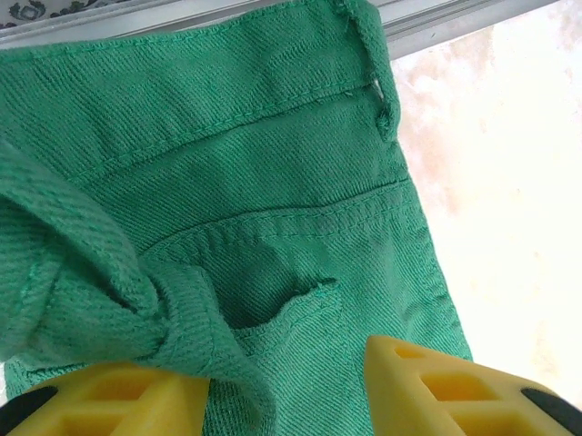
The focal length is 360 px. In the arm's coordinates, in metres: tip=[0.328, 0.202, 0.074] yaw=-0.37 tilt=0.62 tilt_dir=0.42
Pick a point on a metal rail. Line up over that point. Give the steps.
Metal rail: pixel (436, 23)
Where the gripper would land: (240, 314)
Gap right in the picture ≈ 0.120 m
Gap up in the picture ≈ 0.141 m
Picture right, in the arm's axes = (cos(yaw), sin(yaw)) = (cos(-0.37), sin(-0.37)) = (0.932, -0.362)
Picture up, in the arm's axes = (-sin(yaw), cos(yaw)) = (0.362, 0.932)
Move = gap right × picture right + gap up × picture up = 0.120 × (0.932, -0.362) + 0.141 × (0.362, 0.932) = (0.163, 0.088) m
Goal = tip + move = (0.328, 0.202) + (0.163, 0.088) = (0.491, 0.290) m
Length of the move = √(0.163² + 0.088²) = 0.185 m
Lined up before moving (within 0.02 m)? 0.185 ≥ 0.02, so no
